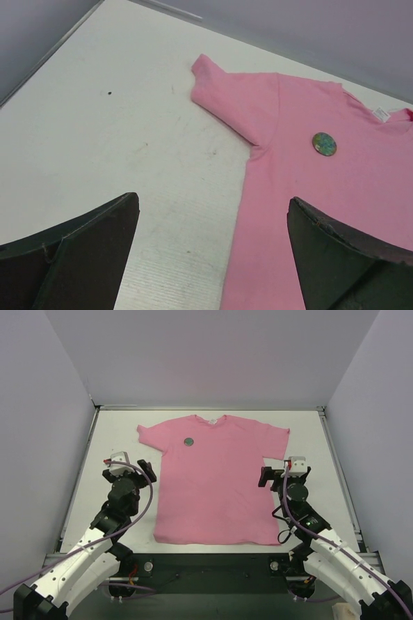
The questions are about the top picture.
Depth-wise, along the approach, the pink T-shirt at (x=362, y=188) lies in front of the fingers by 16.8 centimeters.
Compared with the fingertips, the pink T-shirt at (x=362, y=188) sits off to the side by 22.2 centimeters to the right.
